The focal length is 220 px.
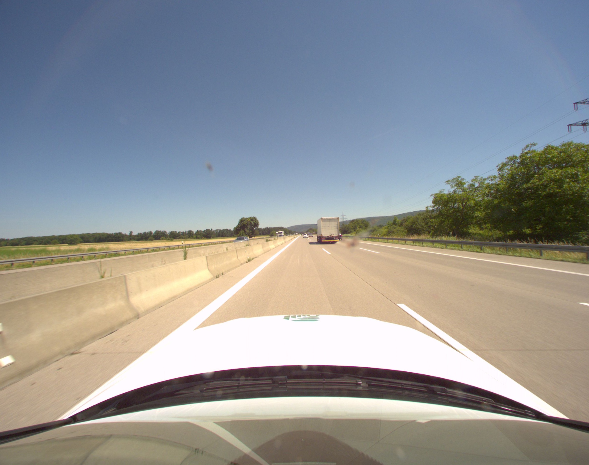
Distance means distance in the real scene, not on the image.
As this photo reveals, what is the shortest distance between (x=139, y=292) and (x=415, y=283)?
6908mm

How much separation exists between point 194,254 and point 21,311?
355 inches

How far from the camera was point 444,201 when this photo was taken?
99.4ft

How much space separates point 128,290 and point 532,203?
26795mm

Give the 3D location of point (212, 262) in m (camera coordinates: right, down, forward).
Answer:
(-3.17, 1.13, 8.11)

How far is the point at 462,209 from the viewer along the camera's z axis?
28.2 meters

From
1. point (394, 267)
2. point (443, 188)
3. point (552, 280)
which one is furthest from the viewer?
point (443, 188)

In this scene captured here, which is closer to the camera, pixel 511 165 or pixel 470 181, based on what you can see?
pixel 511 165

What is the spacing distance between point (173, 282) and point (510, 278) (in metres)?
9.83

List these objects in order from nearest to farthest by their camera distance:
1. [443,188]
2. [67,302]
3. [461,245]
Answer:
[67,302] → [461,245] → [443,188]

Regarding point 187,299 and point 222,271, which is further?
point 222,271

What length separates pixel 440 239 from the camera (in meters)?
25.4

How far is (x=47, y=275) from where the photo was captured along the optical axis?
15.8 ft

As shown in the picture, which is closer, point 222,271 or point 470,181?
point 222,271

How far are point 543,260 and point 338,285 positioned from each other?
11.7 meters

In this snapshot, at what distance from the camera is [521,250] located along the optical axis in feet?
52.5

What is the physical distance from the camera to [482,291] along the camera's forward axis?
18.1 feet

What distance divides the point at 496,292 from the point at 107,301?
27.1 feet

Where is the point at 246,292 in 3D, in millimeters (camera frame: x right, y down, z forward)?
(-1382, 1605, 5869)

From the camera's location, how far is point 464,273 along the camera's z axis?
7.82 m

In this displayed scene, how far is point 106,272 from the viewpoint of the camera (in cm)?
623

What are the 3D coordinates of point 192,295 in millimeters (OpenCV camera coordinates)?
(-2722, 1619, 5662)

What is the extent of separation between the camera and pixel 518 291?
5.42m
